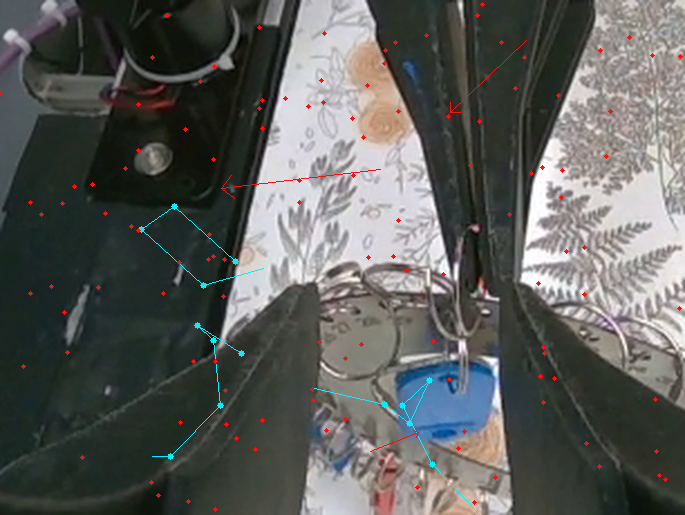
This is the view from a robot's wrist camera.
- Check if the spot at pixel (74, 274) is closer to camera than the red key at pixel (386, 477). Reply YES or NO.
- NO
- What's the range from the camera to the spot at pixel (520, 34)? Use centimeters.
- around 15.9 cm
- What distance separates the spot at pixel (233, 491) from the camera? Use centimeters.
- around 8.3 cm
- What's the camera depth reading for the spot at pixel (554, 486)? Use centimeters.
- around 8.8 cm
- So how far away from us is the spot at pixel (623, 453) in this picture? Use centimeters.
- around 7.7 cm
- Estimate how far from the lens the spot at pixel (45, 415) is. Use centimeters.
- around 41.3 cm
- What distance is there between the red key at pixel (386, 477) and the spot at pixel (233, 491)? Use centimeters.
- around 30.2 cm
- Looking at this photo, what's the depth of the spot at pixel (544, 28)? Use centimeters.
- around 18.1 cm
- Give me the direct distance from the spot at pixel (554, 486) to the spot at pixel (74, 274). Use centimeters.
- around 39.0 cm
